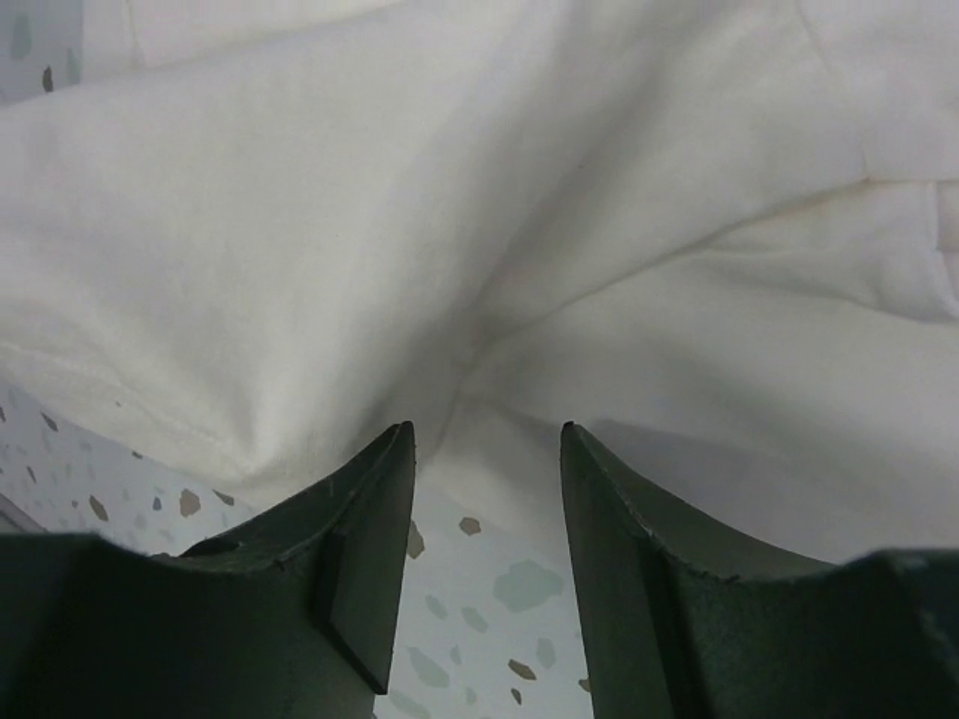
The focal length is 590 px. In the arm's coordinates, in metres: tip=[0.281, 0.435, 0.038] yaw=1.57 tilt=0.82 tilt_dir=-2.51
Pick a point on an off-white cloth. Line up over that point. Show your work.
Off-white cloth: pixel (661, 223)
Spot straight below the gripper: (529, 415)
Offset right in the image ≈ 0.035 m
Offset up in the image ≈ 0.053 m
Image right, in the arm's axes = (cos(yaw), sin(yaw)) = (cos(1.57), sin(1.57)) = (0.001, 1.000)
Image up, in the arm's axes = (-sin(yaw), cos(yaw)) = (-1.000, 0.001)
Move = offset right · image right + offset up · image up = 0.035 · (0.001, 1.000) + 0.053 · (-1.000, 0.001) = (-0.053, 0.035) m
Goal = tip + move = (0.281, 0.435) + (-0.053, 0.035) = (0.228, 0.470) m
Distance to move = √((-0.053)² + 0.035²) = 0.064 m
Already lined up (within 0.02 m)? 0.064 ≥ 0.02, so no
